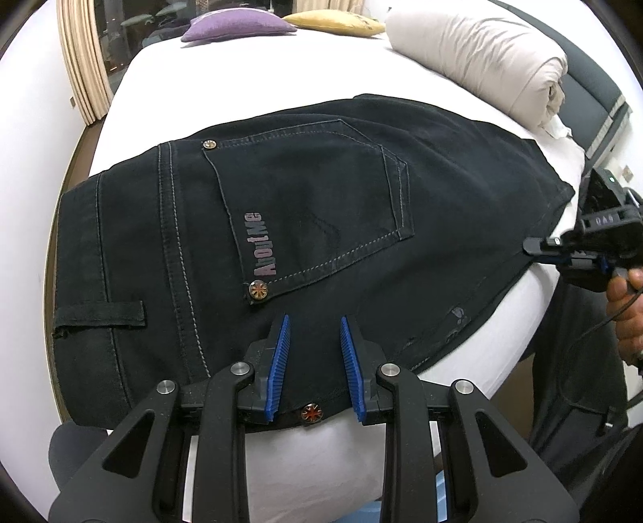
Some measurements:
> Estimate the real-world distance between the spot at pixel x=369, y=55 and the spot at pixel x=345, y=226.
72.7 cm
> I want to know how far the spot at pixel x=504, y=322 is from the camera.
15.9 cm
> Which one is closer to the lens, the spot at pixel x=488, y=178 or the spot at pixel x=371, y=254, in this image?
the spot at pixel x=371, y=254
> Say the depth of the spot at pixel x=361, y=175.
18.2 cm
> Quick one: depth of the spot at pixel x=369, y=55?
55.5 cm
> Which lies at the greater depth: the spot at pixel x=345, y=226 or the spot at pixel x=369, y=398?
the spot at pixel x=345, y=226
